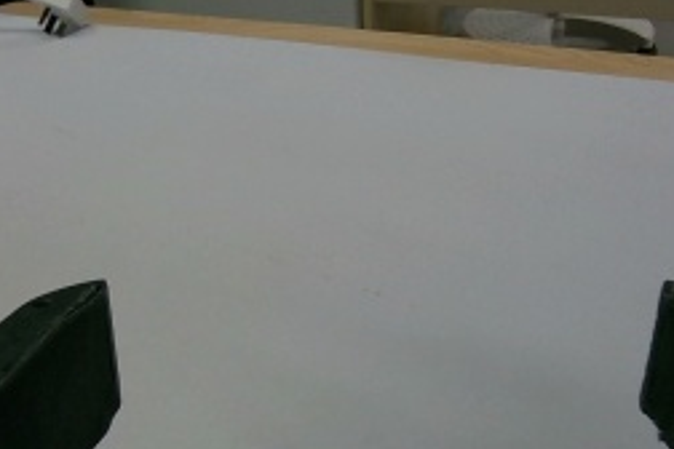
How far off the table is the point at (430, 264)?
0.000 m
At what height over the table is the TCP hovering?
0.079 m
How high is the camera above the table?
0.157 m
